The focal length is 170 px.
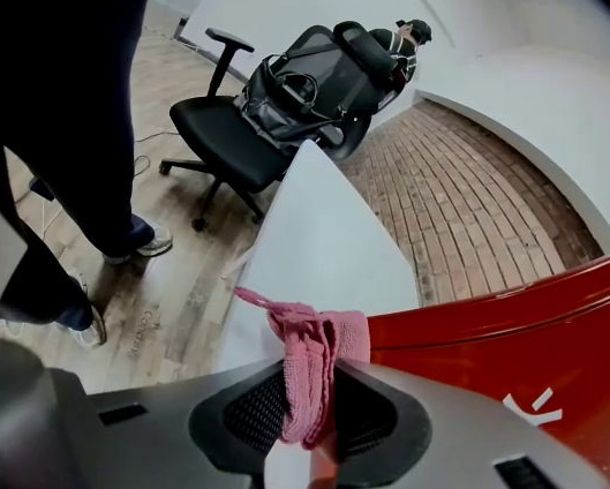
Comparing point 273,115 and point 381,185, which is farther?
point 381,185

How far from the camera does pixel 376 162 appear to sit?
1348mm

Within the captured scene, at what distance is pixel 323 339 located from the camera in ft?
0.299

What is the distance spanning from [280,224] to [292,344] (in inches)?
5.33

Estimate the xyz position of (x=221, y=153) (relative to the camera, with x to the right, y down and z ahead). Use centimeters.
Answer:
(-30.3, -34.0, 59.4)

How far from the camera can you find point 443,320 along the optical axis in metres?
0.082

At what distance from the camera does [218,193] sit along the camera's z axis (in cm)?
102.2

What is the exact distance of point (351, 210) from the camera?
0.358m

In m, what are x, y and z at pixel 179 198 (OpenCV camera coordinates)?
(-0.673, -0.264, 0.838)

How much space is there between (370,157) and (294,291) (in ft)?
5.408

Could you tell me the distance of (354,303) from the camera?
238mm

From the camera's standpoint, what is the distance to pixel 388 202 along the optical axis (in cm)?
97.8

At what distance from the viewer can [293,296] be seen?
0.547 feet

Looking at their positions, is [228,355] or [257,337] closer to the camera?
[228,355]

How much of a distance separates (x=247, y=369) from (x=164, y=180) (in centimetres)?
112.9

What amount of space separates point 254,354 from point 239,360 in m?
0.013

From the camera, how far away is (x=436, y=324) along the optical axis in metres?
0.083

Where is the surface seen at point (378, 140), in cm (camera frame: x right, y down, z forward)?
(71.0, -105.3, 156.4)

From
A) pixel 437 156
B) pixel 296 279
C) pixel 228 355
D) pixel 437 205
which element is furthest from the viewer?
pixel 437 156

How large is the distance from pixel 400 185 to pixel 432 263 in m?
0.595

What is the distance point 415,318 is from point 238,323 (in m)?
0.128

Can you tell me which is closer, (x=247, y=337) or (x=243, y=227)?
(x=247, y=337)

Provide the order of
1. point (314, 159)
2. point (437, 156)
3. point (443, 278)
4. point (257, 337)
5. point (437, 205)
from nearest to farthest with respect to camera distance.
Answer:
point (257, 337)
point (314, 159)
point (443, 278)
point (437, 205)
point (437, 156)
